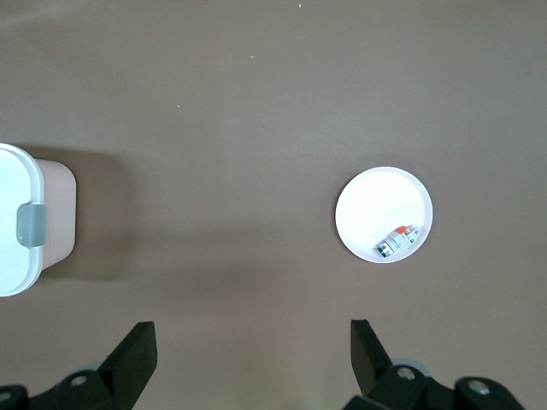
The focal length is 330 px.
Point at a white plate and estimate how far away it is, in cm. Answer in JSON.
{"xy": [385, 198], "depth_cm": 63.4}
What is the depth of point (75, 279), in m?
0.67
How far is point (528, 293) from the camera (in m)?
0.65
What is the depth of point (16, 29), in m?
0.63
